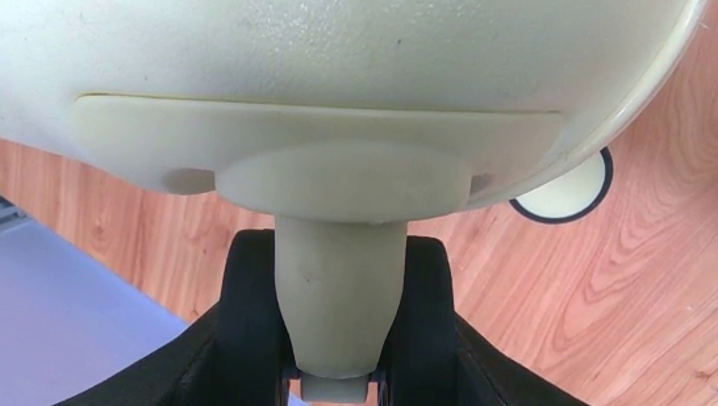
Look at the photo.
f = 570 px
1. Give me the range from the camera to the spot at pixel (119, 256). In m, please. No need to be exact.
I'd estimate 0.53 m.
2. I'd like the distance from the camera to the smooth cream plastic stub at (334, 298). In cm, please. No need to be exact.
Approximately 10 cm.
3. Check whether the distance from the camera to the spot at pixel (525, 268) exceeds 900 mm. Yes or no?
no
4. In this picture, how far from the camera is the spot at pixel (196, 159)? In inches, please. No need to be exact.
Somewhere near 3 in.
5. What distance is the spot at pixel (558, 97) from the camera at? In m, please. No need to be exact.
Depth: 0.08 m.
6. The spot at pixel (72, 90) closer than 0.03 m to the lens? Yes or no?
no
